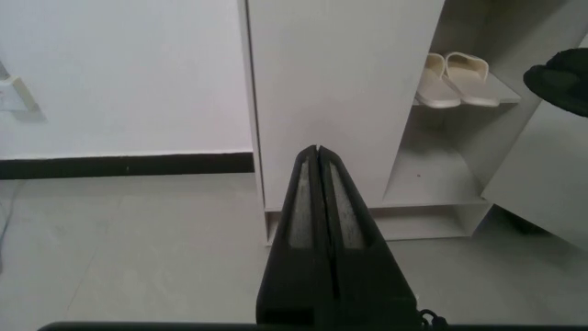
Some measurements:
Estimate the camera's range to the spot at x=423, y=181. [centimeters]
69.1 centimeters

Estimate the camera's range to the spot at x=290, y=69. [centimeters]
41.1 centimeters

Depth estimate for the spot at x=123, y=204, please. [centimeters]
80.4 centimeters

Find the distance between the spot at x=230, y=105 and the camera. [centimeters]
75.4 centimeters

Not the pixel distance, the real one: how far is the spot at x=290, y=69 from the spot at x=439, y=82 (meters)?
0.326 meters

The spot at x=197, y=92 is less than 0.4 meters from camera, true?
no

